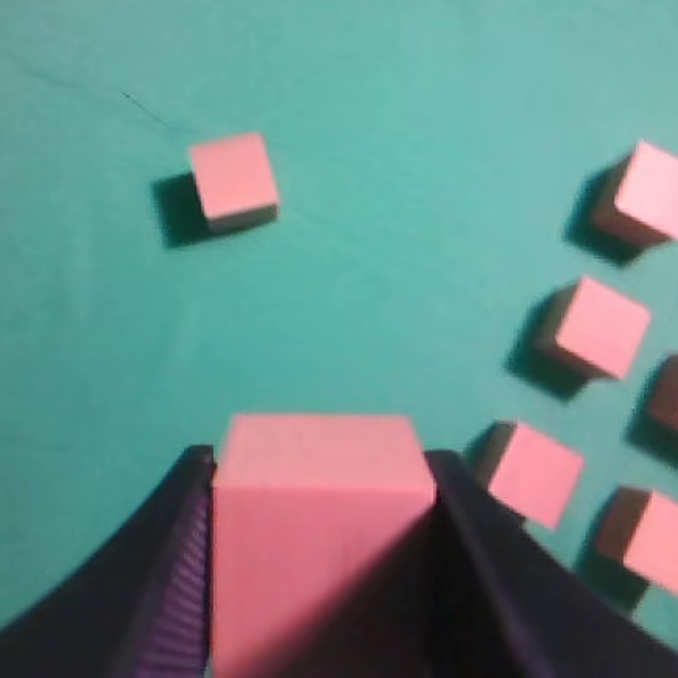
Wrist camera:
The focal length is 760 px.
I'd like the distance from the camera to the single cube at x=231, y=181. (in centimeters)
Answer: That's 31.1 centimeters.
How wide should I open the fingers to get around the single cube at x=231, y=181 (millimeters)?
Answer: Best guess: 32 millimeters.
